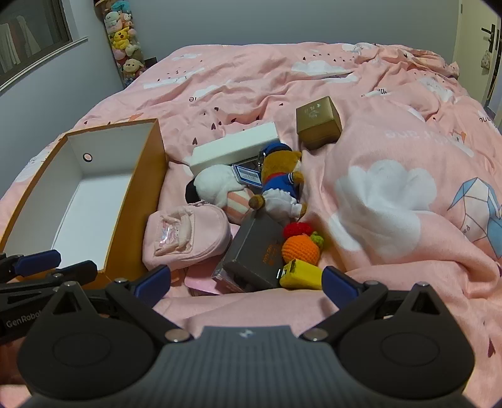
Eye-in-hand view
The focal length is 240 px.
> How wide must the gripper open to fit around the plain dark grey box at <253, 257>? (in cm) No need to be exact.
About 6 cm, judging by the image.
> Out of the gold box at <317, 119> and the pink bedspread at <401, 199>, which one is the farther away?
The gold box is farther.
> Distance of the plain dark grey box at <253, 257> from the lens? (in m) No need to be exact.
Roughly 0.26 m.
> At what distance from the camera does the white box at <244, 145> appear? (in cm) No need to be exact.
It's about 37 cm away.
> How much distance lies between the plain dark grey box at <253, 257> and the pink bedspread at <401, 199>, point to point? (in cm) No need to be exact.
About 17 cm.
